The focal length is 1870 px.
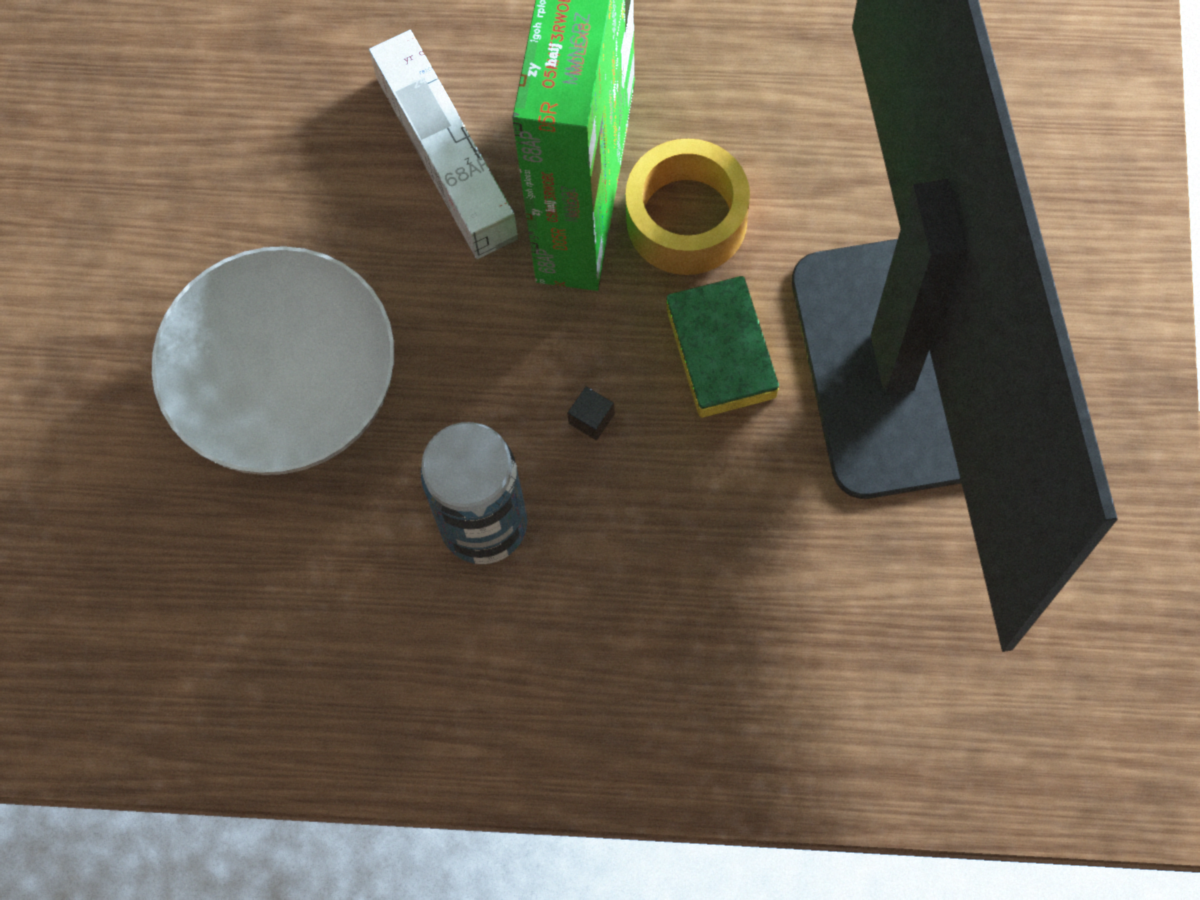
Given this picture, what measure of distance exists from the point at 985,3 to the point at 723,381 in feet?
1.45

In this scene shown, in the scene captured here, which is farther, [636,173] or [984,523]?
[636,173]

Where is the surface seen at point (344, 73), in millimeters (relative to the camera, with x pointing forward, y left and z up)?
(1657, 226, 333)

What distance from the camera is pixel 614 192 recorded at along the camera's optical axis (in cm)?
159.9

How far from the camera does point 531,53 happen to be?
4.378 feet

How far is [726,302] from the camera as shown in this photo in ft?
5.07

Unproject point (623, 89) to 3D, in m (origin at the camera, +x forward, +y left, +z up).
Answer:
(1.546, -0.019, 0.298)

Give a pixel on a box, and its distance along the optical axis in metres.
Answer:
(573, 132), 1.324 metres

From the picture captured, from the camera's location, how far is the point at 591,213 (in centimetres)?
144.3

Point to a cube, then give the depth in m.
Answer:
[591, 413], 1.517 m

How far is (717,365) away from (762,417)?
2.29 inches

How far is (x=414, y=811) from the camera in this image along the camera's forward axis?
4.735ft

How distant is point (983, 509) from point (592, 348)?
1.222 ft

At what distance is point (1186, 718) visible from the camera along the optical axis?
1451 millimetres

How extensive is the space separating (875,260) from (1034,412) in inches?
16.53

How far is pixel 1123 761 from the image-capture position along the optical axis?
1.44 metres

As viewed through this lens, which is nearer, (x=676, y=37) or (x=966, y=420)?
(x=966, y=420)

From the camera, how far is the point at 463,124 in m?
1.58
